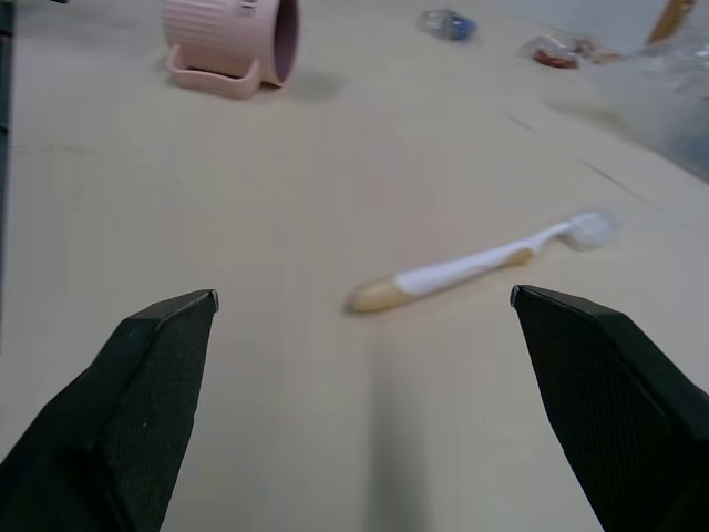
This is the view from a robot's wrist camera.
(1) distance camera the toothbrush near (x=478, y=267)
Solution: Roughly 8.8 inches from the viewpoint.
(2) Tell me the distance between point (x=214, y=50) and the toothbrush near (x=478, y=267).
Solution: approx 10.6 inches
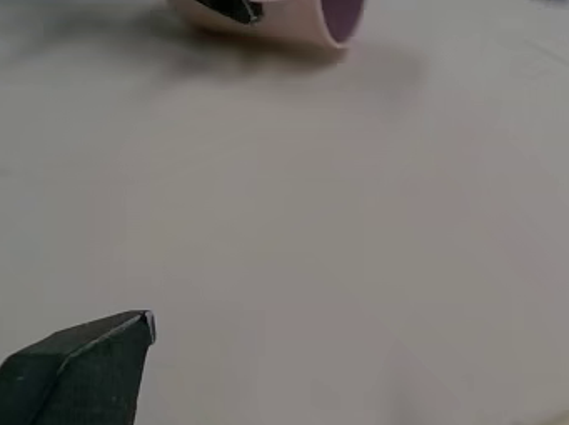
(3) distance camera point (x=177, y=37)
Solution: Roughly 15.2 inches from the viewpoint.
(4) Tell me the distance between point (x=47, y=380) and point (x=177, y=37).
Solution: approx 13.3 inches
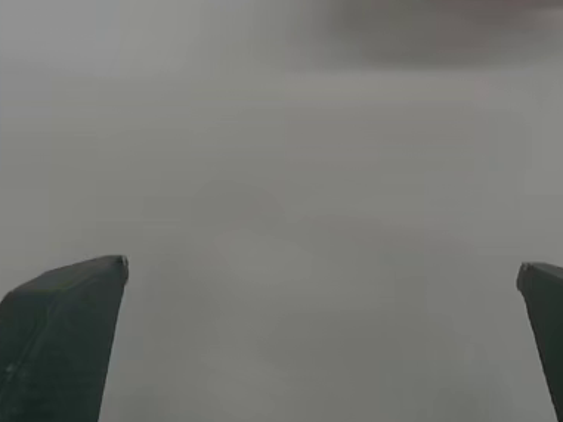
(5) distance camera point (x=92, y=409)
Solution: Roughly 3.2 inches from the viewpoint.
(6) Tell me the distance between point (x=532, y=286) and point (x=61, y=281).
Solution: approx 2.9 inches
